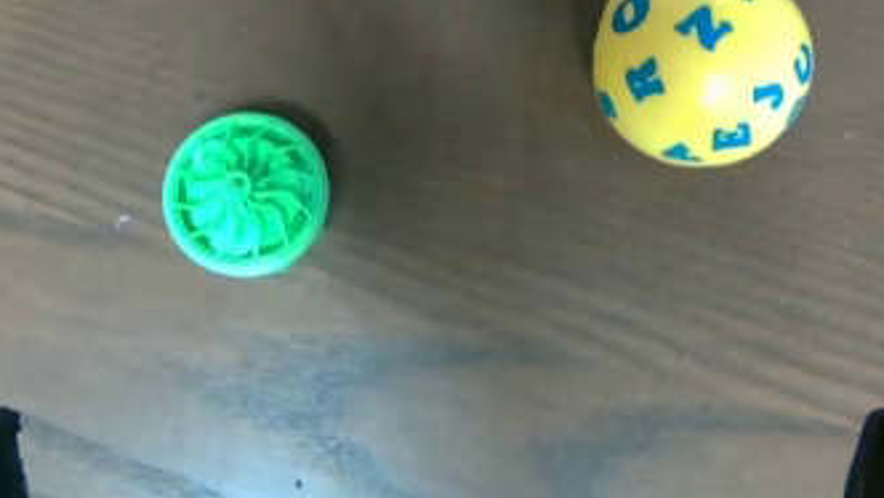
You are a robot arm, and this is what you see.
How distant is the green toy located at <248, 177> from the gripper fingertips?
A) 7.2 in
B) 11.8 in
A
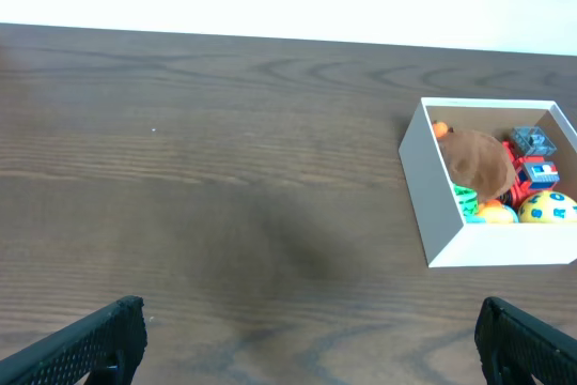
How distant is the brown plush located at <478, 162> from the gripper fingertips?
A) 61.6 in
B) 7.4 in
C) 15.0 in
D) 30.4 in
C
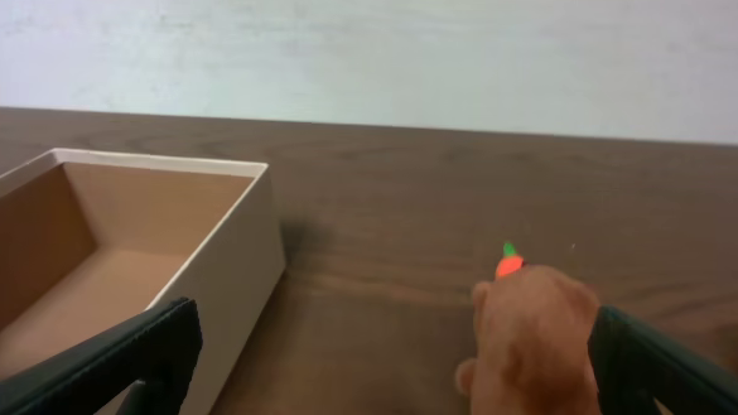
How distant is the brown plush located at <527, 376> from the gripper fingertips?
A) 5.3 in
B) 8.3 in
A
